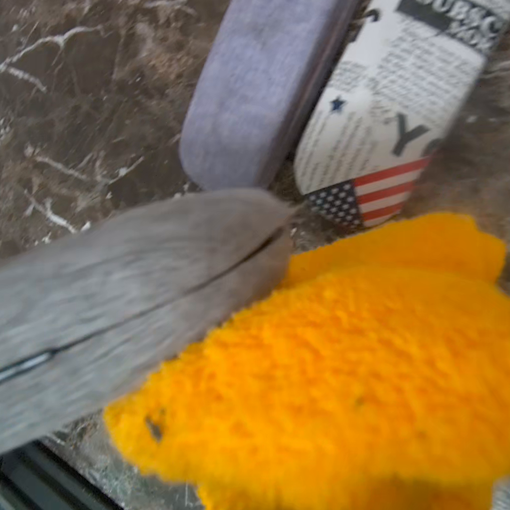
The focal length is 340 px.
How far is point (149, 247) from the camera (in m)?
0.060
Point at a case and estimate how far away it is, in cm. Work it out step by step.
Location: (27, 322)
Edges: (14, 257), (76, 419)
Apparent size = √((76 − 14)² + (419 − 257)²) = 173 px
Actual size ≈ 3.1 cm
Distance from the camera = focal length × actual size / apparent size = 340 × 3.1 / 173 = 6.1 cm
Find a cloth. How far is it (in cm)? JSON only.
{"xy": [367, 363], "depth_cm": 5.1}
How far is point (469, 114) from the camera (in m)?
0.170
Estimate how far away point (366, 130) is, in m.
0.156
